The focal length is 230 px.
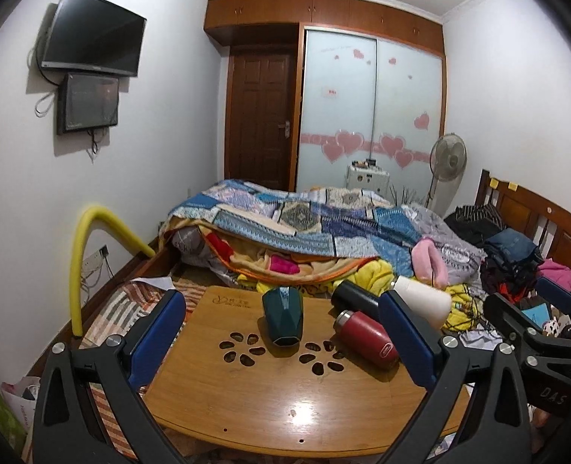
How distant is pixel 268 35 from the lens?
6.175 feet

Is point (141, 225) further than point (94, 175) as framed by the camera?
Yes

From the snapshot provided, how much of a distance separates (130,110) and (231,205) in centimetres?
101.1

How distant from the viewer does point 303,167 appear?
2.210 m

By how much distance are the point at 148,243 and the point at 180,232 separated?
3.428 feet

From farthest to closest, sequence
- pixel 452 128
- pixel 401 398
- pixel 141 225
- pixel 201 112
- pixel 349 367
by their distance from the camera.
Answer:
1. pixel 201 112
2. pixel 452 128
3. pixel 141 225
4. pixel 349 367
5. pixel 401 398

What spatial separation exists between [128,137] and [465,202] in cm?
262.8

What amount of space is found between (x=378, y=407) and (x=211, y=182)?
286.5cm

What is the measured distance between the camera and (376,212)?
102.6 centimetres

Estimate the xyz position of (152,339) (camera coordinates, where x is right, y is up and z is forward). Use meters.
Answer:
(-0.053, -0.044, 0.074)

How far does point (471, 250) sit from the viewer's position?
2.620 ft

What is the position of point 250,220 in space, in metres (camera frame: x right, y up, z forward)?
(-0.119, 0.038, 0.794)

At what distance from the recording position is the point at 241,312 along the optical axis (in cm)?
43.2

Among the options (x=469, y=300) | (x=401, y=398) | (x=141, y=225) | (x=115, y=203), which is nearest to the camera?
(x=401, y=398)

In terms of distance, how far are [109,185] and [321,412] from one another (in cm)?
144.3

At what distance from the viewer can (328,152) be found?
83.52 inches

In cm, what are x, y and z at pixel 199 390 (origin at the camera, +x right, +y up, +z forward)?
(-12.4, -23.2, 26.0)

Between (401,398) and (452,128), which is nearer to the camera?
(401,398)

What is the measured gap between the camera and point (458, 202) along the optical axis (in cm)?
165.5

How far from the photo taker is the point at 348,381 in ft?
0.962

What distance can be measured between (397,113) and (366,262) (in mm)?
1912

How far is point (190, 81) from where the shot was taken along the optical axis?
171.6cm

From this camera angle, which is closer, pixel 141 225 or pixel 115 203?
pixel 115 203
